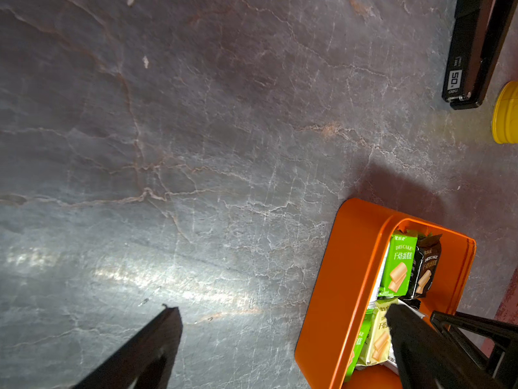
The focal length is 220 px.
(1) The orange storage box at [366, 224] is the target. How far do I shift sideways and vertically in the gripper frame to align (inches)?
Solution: 2.9 inches right, then 1.0 inches down.
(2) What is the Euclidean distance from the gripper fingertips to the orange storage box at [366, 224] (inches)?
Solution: ~5.0 inches.
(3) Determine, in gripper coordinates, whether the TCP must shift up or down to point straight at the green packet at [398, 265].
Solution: Down.
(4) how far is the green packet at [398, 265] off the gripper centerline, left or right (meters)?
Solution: 0.127 meters right.
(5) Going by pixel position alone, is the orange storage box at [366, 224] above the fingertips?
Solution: Yes.
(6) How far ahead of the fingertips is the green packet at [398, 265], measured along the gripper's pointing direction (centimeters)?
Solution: ~12.2 centimeters.
